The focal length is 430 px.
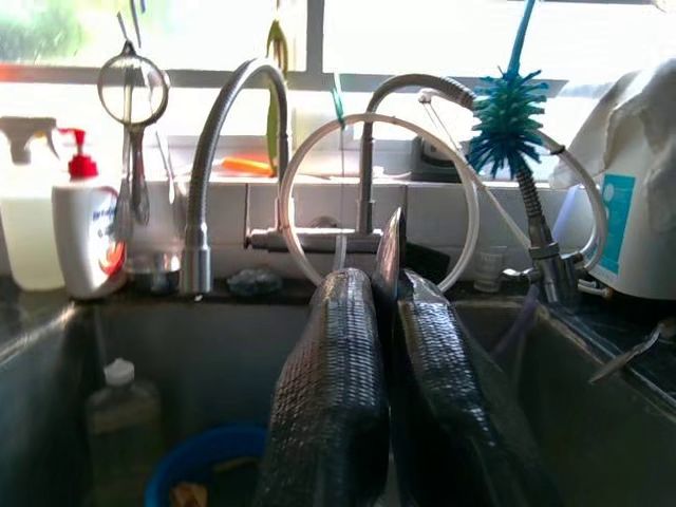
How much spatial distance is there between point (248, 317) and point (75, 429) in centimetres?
21.6

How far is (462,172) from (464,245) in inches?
3.66

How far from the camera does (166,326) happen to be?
501 millimetres

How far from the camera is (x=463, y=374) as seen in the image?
2.38 inches

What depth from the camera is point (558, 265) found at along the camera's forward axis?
14.12 inches

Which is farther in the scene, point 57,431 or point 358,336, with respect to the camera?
point 57,431

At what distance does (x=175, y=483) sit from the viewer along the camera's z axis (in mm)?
463

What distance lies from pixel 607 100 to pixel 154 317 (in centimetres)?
56.2

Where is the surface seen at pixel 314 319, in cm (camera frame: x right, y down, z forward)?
(-0.5, 1.2, 7.4)

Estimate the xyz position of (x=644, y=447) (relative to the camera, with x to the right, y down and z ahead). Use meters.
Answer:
(0.233, 0.151, 0.320)

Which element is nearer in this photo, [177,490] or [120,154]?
[177,490]

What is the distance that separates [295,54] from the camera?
51.1cm

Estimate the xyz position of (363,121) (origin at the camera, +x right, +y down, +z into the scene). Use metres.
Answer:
(0.025, -0.146, 0.472)

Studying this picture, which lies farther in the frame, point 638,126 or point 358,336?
point 638,126

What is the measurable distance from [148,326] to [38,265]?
5.79 inches

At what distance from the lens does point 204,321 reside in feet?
1.644

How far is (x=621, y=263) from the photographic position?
17.26 inches

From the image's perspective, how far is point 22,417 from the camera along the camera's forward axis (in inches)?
14.93

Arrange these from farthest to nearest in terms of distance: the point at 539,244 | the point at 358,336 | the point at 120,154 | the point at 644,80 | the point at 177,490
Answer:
the point at 120,154, the point at 177,490, the point at 644,80, the point at 539,244, the point at 358,336

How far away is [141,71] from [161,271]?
0.241 meters

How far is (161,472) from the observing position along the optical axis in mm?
457

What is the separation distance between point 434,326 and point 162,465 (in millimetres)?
506

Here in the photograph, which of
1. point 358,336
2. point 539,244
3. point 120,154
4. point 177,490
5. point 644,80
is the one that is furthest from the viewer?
point 120,154
